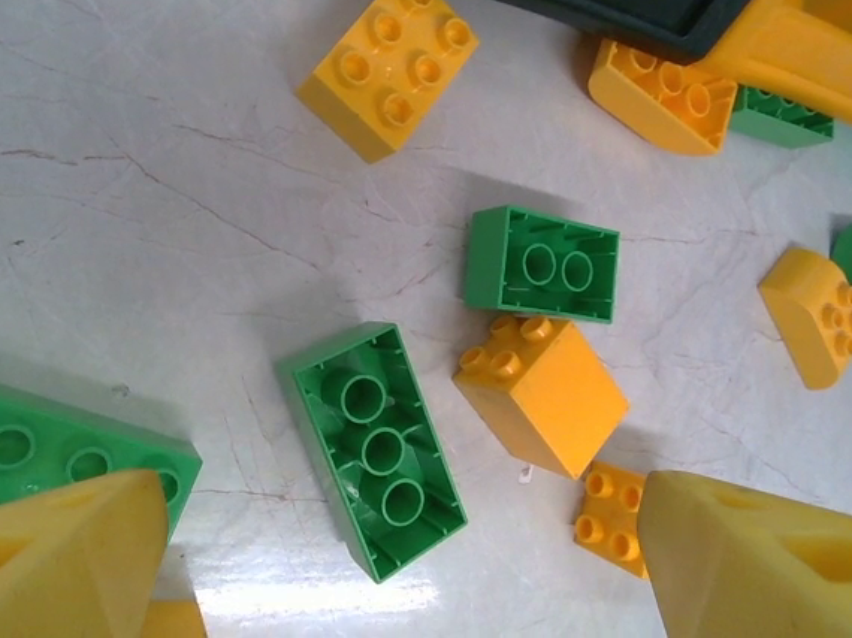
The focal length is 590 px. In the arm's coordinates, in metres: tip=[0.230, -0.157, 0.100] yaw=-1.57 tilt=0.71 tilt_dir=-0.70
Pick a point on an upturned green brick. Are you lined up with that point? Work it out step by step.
Upturned green brick: at (377, 451)
Going straight down, the gripper lands at: (258, 423)
Error right in the image: about 0.029 m
Error up in the image: about -0.008 m
Image right, in the arm's axes = (cos(yaw), sin(yaw)) = (cos(-1.57), sin(-1.57)) = (0.001, -1.000)
Image up, in the arm's axes = (-sin(yaw), cos(yaw)) = (1.000, 0.001)
Move = error right * image right + error up * image up = 0.029 * (0.001, -1.000) + (-0.008) * (1.000, 0.001) = (-0.008, -0.029) m
Target = tip + move = (0.230, -0.157) + (-0.008, -0.029) = (0.222, -0.186) m
Length of the move = sqrt((-0.008)^2 + (-0.029)^2) = 0.030 m
Lined up (within 0.02 m)? 0.030 >= 0.02, so no
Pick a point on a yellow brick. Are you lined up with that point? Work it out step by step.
Yellow brick: at (541, 399)
Going straight down, the gripper lands at: (258, 423)
Error right in the image: about 0.075 m
Error up in the image: about 0.005 m
Image right, in the arm's axes = (cos(yaw), sin(yaw)) = (cos(-1.57), sin(-1.57)) = (0.001, -1.000)
Image up, in the arm's axes = (-sin(yaw), cos(yaw)) = (1.000, 0.001)
Move = error right * image right + error up * image up = 0.075 * (0.001, -1.000) + 0.005 * (1.000, 0.001) = (0.005, -0.075) m
Target = tip + move = (0.230, -0.157) + (0.005, -0.075) = (0.235, -0.232) m
Length of the move = sqrt(0.005^2 + (-0.075)^2) = 0.075 m
Lined up (within 0.02 m)? 0.075 >= 0.02, so no
